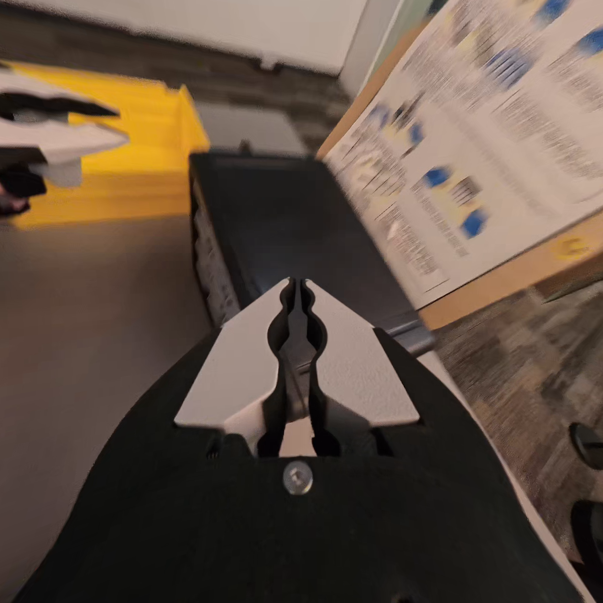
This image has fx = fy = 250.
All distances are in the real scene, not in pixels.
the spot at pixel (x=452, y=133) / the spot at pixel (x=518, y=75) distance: 6.6cm
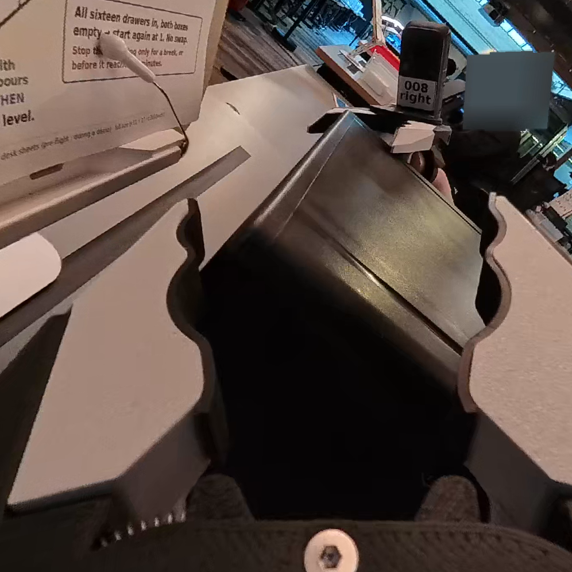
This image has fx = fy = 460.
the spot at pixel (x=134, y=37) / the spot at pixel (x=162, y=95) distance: 4.7cm
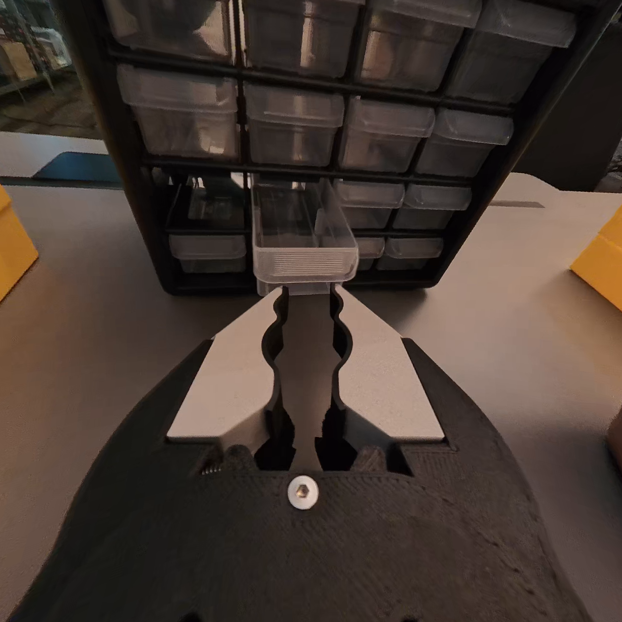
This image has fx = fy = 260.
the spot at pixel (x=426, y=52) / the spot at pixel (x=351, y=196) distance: 8.2cm
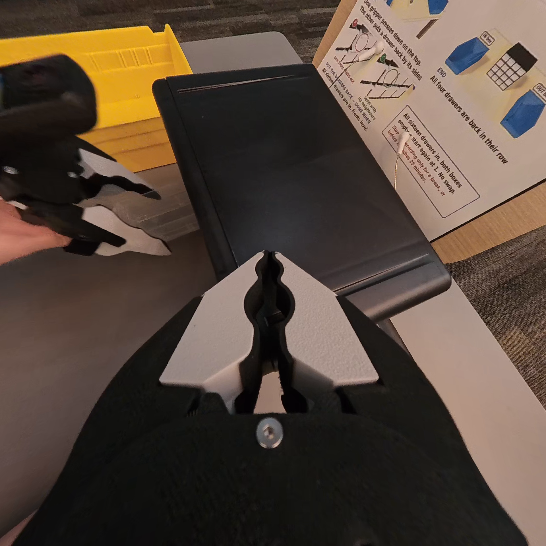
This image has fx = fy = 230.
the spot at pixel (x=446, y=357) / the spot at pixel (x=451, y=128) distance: 33.0cm
